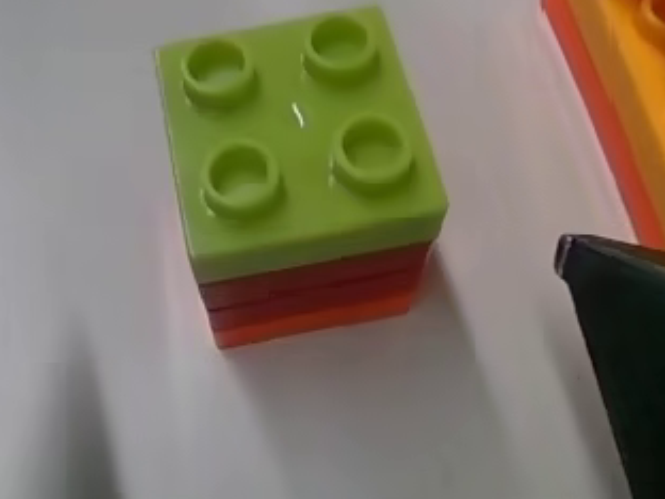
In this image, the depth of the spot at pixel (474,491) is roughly 5 in.
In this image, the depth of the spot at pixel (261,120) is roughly 4 in.
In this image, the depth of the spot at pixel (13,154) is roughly 6 in.
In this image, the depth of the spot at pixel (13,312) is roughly 5 in.
